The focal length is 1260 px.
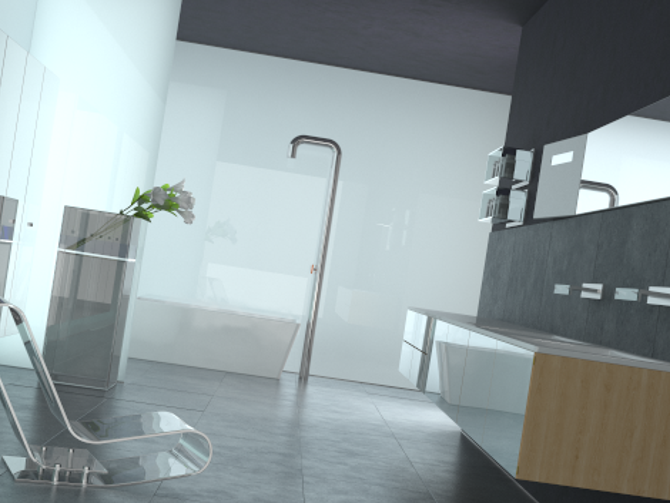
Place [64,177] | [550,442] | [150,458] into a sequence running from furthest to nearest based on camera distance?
[64,177] → [150,458] → [550,442]

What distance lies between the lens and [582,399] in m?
5.19

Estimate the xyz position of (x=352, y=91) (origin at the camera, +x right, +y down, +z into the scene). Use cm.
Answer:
(22, -195, 1549)

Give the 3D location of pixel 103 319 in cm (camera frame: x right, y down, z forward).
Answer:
(-195, 58, 1074)

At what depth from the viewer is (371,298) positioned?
15460 mm

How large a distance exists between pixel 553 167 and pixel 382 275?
6903mm

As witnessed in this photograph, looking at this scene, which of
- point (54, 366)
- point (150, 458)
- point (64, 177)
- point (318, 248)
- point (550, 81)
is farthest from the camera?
point (318, 248)

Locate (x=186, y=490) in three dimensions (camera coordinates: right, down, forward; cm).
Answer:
(-79, 127, 672)

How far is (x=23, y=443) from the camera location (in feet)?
21.0

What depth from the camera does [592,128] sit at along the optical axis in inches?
320

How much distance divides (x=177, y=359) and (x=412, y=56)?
4278 mm

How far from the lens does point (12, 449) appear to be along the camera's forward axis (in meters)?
7.22

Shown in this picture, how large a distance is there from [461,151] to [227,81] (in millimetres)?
2968

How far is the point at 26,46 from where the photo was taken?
37.4ft

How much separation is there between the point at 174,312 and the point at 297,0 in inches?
156

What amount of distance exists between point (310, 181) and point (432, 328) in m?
6.86

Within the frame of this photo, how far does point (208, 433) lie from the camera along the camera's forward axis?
9011 mm

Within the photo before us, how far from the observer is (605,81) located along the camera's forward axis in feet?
26.1

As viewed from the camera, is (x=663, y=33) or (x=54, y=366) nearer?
(x=663, y=33)

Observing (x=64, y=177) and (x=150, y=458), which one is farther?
(x=64, y=177)

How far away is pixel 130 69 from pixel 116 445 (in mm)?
4657

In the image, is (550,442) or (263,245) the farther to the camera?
(263,245)

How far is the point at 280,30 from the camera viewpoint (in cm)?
1381
